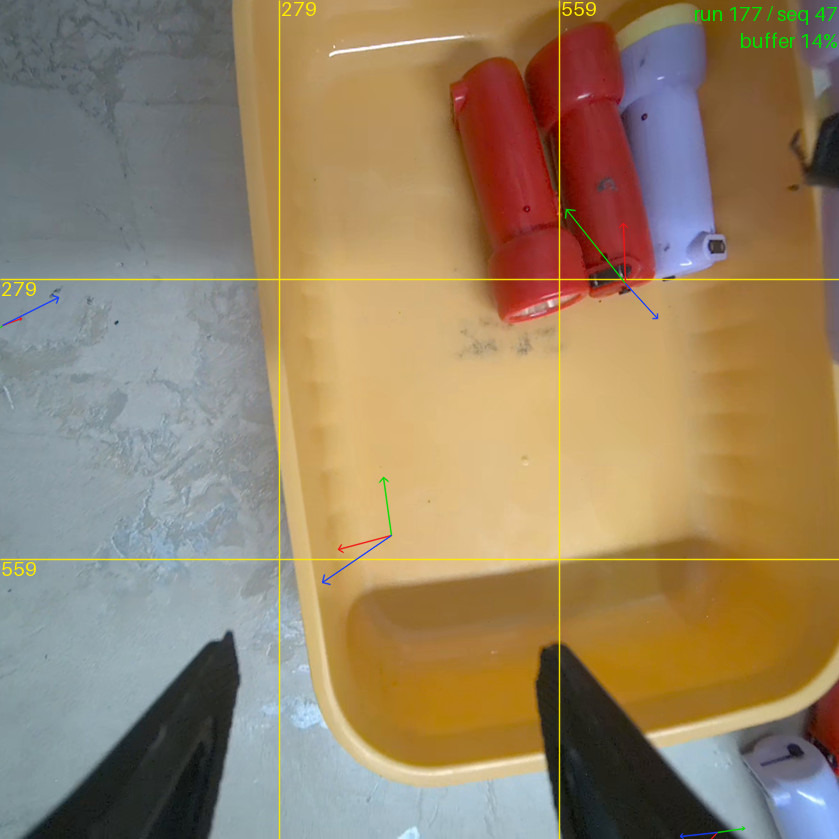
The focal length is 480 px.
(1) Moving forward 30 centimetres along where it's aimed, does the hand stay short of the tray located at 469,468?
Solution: Nope.
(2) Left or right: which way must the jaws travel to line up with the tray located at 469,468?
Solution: Right.
